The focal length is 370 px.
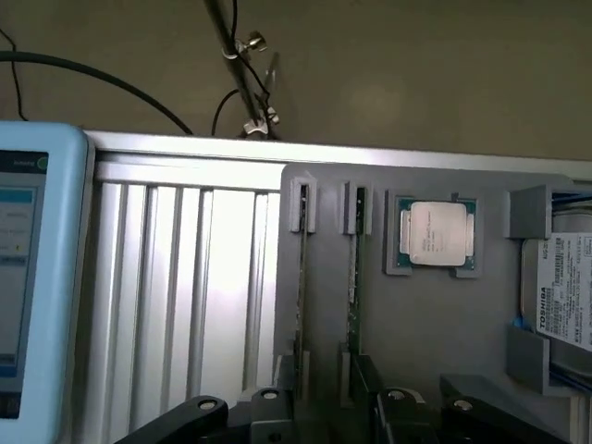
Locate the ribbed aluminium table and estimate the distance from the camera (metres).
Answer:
[185, 277], 0.261 metres

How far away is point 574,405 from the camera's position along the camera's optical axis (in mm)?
256

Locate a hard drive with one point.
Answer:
[565,288]

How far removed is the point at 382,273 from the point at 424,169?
7.9 centimetres

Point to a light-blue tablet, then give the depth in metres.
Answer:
[38,277], 0.222 metres

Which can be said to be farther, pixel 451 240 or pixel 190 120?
pixel 190 120

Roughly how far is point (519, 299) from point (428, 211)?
0.092 m

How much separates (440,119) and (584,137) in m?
0.451

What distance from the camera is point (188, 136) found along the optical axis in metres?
0.265

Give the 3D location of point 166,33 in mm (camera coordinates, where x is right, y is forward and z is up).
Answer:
(-403, 1134, 605)

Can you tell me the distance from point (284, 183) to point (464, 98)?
3.577ft

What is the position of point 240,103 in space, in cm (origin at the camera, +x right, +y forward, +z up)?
(-16.4, 110.0, 37.3)

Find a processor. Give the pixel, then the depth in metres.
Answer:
(437,234), 0.240 metres

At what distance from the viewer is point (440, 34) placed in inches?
44.99

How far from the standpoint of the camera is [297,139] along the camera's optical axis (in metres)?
1.105

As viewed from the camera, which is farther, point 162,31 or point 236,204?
point 162,31

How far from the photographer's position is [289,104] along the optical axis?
111.4 centimetres

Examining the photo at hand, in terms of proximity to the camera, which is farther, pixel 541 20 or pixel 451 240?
pixel 541 20

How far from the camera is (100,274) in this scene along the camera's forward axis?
0.259 metres

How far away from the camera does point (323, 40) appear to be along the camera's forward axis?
3.712ft

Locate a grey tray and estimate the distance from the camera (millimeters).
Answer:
[443, 342], 250 millimeters

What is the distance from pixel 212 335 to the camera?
26.0 centimetres
